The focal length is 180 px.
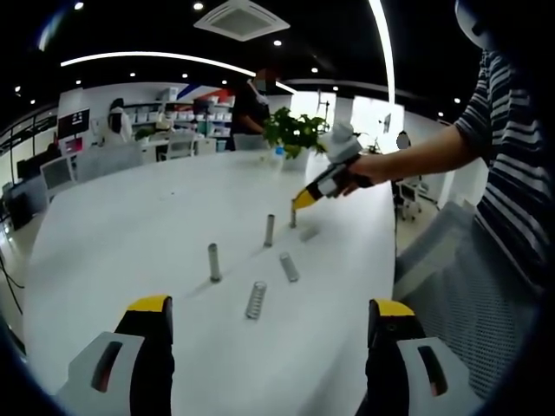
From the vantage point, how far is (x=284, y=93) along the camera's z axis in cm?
493.8

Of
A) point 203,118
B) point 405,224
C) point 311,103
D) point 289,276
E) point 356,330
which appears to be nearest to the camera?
point 356,330

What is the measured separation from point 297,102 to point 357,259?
19.076ft

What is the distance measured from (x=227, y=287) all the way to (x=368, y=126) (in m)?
5.126

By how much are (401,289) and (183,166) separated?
3.176ft

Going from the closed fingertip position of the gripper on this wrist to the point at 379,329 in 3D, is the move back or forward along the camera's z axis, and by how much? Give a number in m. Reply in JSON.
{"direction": "back", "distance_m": 0.049}

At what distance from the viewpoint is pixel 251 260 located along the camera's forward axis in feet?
0.918

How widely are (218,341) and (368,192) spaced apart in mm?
778

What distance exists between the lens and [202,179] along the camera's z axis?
2.087ft

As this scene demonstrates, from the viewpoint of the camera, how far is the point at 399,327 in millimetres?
63

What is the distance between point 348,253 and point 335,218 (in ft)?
0.475

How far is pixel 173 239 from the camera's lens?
0.297 metres

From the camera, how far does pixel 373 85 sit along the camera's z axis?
3.206 m

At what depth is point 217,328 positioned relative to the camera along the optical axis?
0.167m

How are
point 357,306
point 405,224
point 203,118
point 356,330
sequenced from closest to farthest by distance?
point 356,330 → point 357,306 → point 405,224 → point 203,118

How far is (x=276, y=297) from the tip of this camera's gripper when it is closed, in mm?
114

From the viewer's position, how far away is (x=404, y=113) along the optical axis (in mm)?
3293

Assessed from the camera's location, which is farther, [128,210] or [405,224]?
[405,224]

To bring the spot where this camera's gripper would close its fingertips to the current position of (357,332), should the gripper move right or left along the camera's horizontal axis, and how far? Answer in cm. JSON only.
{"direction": "right", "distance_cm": 9.7}

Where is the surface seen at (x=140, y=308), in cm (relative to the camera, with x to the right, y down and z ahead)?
(-7.5, 5.3, 7.3)

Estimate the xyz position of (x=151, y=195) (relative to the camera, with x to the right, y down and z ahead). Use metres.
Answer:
(-0.375, -0.058, 0.467)

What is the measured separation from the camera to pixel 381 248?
0.341m

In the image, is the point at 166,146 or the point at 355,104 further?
the point at 355,104

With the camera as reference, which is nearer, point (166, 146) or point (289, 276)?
point (289, 276)

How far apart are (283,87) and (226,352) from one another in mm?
6242

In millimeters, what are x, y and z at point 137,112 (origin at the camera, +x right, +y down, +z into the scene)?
(-3220, -2405, 2901)

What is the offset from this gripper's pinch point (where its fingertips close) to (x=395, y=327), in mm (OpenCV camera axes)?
(56, -2, -52)
